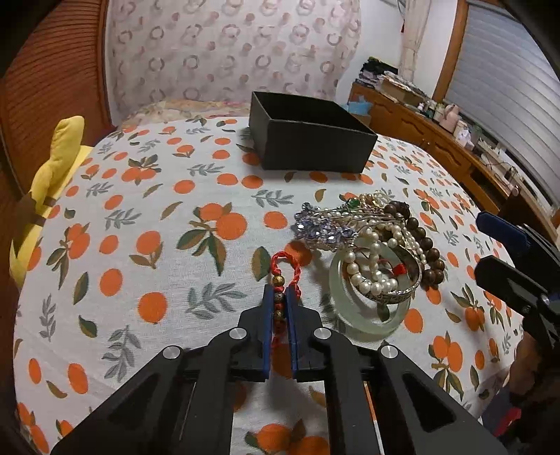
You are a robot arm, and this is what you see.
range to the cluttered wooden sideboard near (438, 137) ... 106.2 cm.
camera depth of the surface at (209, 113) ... 102.0 cm.
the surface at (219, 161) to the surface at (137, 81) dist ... 207.2 cm.
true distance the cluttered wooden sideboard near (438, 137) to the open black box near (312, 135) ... 149.5 cm.
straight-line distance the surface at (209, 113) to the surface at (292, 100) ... 99.2 cm.
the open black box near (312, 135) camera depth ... 19.2 cm.
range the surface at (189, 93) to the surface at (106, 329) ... 211.5 cm.
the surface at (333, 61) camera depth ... 151.9 cm.
